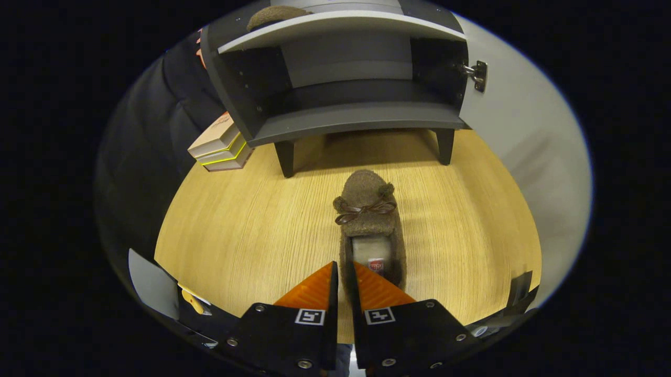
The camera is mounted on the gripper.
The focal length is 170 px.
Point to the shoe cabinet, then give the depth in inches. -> (346, 113), 8.6 inches
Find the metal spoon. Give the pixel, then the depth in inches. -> metal spoon not found
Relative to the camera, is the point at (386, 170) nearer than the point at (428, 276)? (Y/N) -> N
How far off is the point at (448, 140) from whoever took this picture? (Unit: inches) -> approximately 9.0 inches
